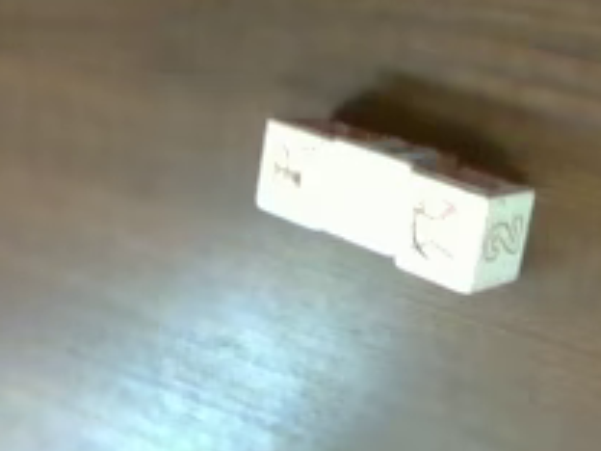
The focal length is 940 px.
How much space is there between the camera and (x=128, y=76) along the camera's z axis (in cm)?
41.7

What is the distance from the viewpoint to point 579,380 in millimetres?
286

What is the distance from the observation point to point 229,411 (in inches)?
15.71

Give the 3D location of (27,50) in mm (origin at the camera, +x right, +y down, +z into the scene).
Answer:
(-119, -80, 461)

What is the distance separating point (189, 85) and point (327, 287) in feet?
0.334

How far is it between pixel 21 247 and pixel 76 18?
0.116m

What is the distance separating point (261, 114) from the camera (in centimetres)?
36.7

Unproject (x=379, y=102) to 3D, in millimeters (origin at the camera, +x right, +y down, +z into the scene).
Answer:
(28, -43, 327)

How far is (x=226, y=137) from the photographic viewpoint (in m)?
0.381

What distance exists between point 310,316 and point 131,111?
0.123 meters

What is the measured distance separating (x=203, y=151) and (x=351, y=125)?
3.02 inches

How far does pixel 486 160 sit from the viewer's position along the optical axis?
0.300 m

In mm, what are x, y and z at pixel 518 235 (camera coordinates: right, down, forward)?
(68, 3, 286)

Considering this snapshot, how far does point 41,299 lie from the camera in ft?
1.570

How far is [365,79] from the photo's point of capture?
13.02 inches

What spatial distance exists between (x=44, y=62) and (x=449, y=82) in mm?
219

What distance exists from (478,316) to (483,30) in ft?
0.309

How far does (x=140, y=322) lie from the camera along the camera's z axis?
0.431 m
